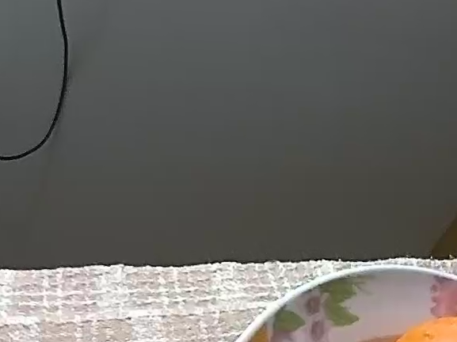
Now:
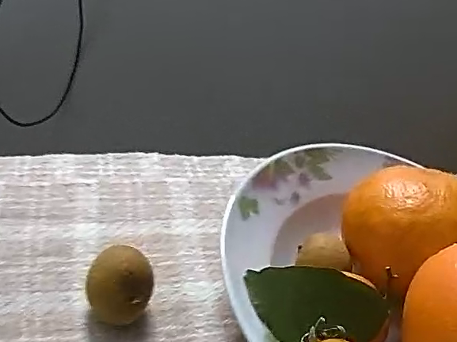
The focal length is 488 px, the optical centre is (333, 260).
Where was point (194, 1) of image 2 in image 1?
[198, 13]
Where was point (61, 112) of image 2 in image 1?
[50, 143]
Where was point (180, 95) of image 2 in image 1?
[187, 121]
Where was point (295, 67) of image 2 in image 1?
[322, 89]
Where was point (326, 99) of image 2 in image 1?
[358, 123]
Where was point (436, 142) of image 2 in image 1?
out of view
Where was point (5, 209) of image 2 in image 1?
out of view
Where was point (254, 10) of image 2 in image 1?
[272, 24]
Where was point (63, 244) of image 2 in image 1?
out of view
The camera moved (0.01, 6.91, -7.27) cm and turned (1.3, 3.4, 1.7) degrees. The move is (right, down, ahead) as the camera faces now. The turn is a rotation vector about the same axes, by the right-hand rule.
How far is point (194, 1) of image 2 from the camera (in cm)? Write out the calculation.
In image 1: (198, 13)
Lens distortion: too large to triangulate
Estimated depth ≈ 44.2 cm
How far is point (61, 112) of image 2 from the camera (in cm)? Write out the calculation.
In image 1: (50, 143)
Lens distortion: too large to triangulate
Estimated depth ≈ 47.4 cm
